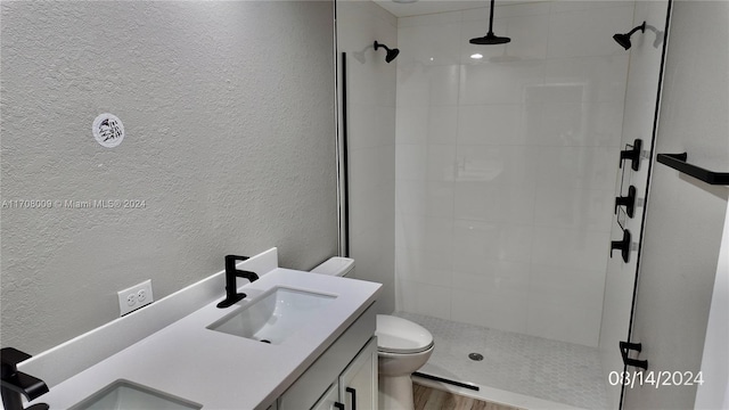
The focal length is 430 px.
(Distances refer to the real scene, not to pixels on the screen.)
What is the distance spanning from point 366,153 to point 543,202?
1.26 metres

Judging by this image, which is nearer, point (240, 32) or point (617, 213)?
point (240, 32)

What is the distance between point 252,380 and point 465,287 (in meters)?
2.45

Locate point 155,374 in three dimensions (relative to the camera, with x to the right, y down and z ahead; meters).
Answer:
(-0.53, 0.43, 1.08)

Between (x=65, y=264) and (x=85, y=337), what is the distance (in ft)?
0.68

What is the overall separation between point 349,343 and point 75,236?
2.88 feet

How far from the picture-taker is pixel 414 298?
11.3 ft

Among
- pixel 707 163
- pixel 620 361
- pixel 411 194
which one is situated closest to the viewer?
pixel 707 163

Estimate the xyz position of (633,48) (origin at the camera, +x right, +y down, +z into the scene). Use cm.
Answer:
(153, -89, 241)

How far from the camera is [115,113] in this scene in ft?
3.83

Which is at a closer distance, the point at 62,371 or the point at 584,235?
the point at 62,371

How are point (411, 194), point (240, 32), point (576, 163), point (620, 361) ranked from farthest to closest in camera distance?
point (411, 194)
point (576, 163)
point (620, 361)
point (240, 32)

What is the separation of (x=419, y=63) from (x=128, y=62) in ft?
7.38

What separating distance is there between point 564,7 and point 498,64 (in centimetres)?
50

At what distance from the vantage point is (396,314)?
3.44 metres

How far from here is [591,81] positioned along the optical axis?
2648mm

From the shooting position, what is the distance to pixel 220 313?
56.6 inches

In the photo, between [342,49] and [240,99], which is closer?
[240,99]

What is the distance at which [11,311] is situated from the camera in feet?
3.20

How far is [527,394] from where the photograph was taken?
2459 mm

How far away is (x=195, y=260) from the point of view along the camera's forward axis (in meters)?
1.48

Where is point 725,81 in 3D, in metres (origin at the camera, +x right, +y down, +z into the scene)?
(0.80, -0.28, 0.95)

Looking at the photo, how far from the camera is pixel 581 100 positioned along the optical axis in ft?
8.84
